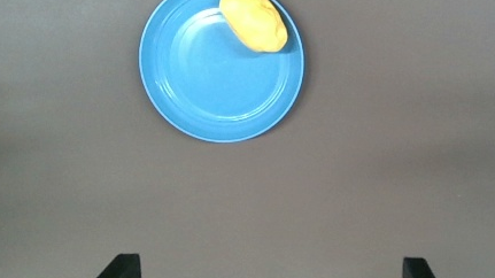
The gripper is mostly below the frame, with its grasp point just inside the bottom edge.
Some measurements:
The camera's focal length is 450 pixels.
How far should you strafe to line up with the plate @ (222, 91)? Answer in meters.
With respect to the gripper tips, the lateral displacement of the plate @ (222, 91) is 0.089 m left.

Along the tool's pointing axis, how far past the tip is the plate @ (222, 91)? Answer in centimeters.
Only counting the approach direction, the plate @ (222, 91) is forward of the fingertip plane by 40.0 cm.

